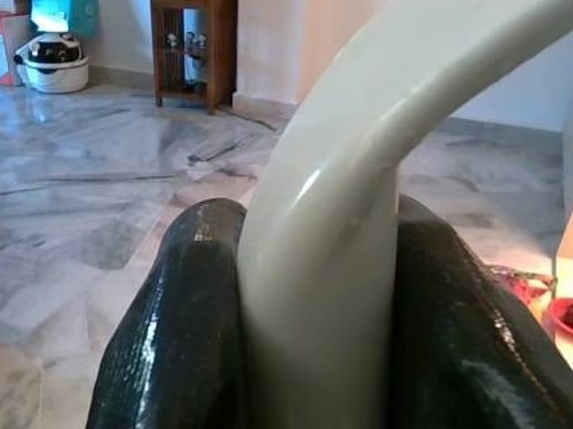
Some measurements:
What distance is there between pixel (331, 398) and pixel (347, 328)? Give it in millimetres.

About 11 mm apart.

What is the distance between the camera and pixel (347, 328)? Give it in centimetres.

The depth is 6.4 cm.

